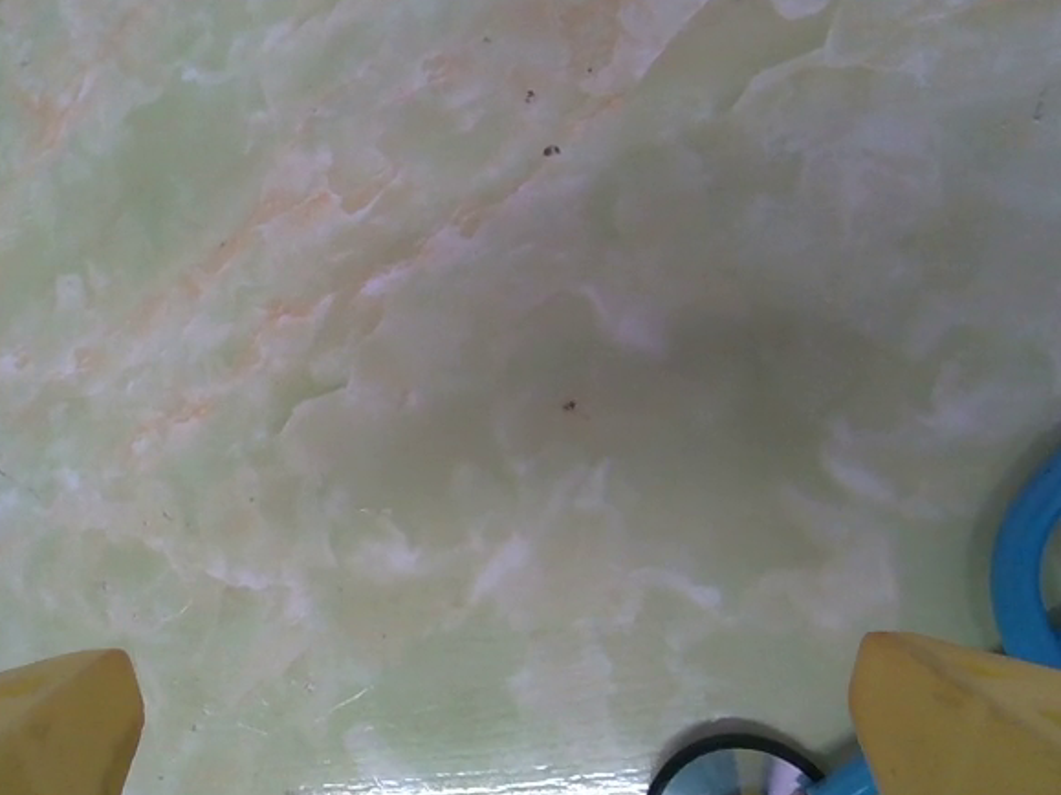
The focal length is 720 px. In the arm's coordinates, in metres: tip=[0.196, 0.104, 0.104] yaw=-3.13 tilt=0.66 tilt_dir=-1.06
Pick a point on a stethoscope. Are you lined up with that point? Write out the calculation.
Stethoscope: pixel (733, 783)
Where the gripper would land if lowered vertically: (621, 588)
Offset right in the picture ≈ 0.025 m
Offset up in the picture ≈ -0.041 m
Picture right, in the arm's axes = (cos(yaw), sin(yaw)) = (cos(-3.13), sin(-3.13)) = (-1.000, -0.012)
Picture up, in the arm's axes = (-sin(yaw), cos(yaw)) = (0.012, -1.000)
Move = offset right × picture right + offset up × picture up = 0.025 × (-1.000, -0.012) + (-0.041) × (0.012, -1.000) = (-0.025, 0.041) m
New position = tip + move = (0.196, 0.104) + (-0.025, 0.041) = (0.171, 0.145) m
Length of the move = √((-0.025)² + 0.041²) = 0.048 m
Lined up (within 0.02 m)? 0.048 ≥ 0.02, so no
